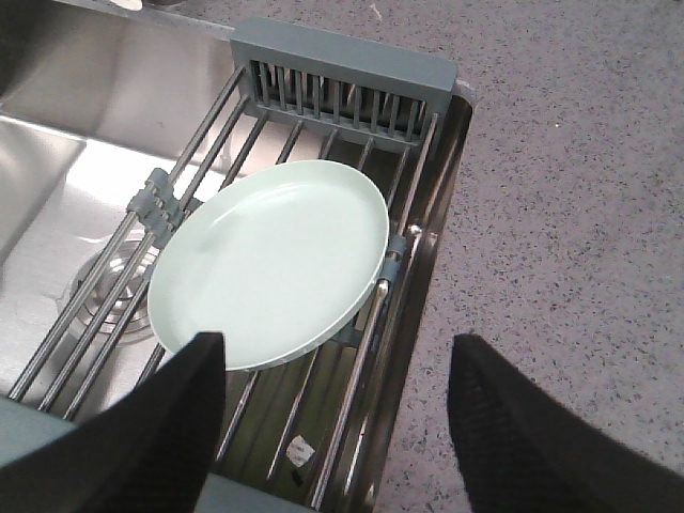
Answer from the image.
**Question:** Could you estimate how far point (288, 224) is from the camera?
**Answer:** 402 mm

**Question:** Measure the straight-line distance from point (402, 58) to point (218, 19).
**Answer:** 185 mm

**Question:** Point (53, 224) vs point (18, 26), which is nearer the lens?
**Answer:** Point (18, 26)

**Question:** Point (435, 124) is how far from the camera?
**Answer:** 431 mm

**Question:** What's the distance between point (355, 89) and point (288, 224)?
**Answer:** 135 mm

